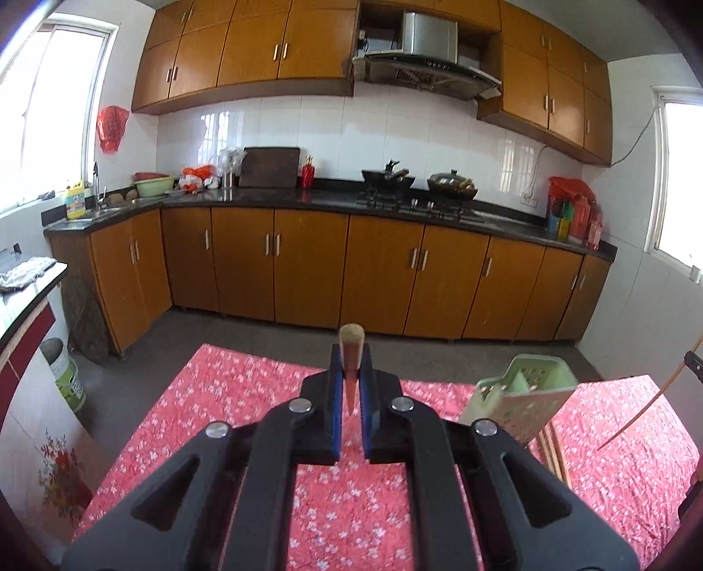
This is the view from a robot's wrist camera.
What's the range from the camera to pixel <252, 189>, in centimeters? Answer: Approx. 161.4cm.
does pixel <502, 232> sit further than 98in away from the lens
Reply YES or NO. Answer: NO.
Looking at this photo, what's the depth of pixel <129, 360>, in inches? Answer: Approx. 42.5in.
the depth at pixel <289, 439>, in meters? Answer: Approx. 0.062m.
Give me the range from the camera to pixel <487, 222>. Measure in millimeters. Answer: Approx. 1415mm.
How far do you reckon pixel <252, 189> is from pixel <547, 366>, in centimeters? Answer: Approx. 177.7cm.
